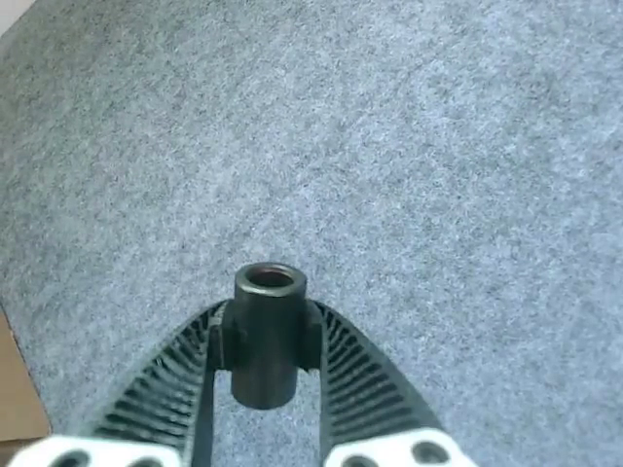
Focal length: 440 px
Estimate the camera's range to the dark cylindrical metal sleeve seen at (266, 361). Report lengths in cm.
About 11.5 cm.
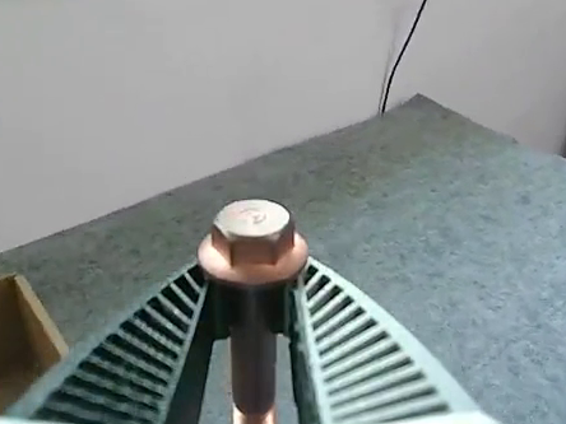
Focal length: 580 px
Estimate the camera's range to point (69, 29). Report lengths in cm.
About 40.1 cm.
